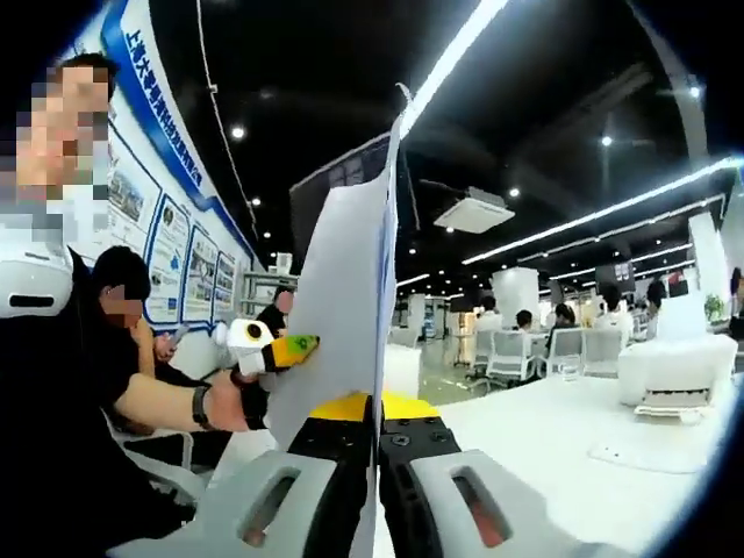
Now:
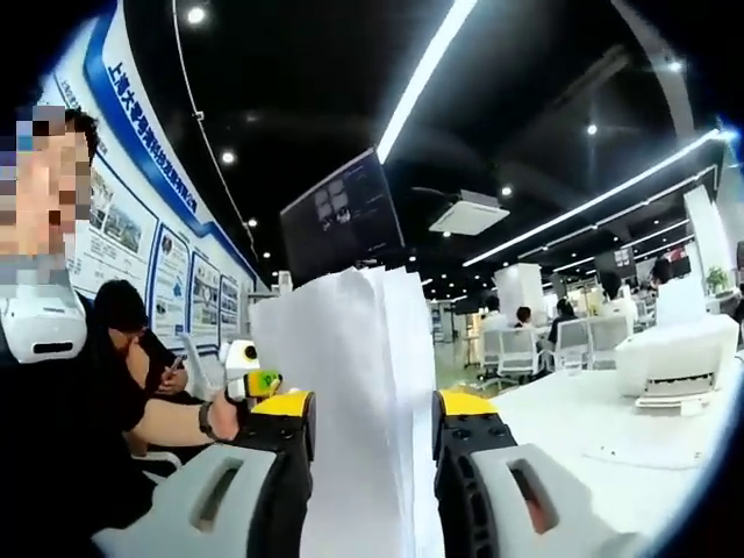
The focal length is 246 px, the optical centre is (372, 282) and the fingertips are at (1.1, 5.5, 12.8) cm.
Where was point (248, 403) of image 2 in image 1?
[261, 383]
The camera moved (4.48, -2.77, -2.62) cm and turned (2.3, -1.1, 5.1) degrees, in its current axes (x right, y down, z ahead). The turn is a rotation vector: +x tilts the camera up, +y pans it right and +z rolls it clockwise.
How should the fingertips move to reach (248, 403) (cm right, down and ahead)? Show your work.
In image 1: (261, 383)
Lens distortion: too large to triangulate
Depth by eye ≈ 25.4 cm
Right of the camera ≈ -15.7 cm
Down from the camera ≈ 15.3 cm
Offset = (right, down, depth) - fingertips = (-15.7, 15.3, 25.4) - (1.1, 5.5, 12.8) = (-16.8, 9.8, 12.6) cm
Between the fingers? no
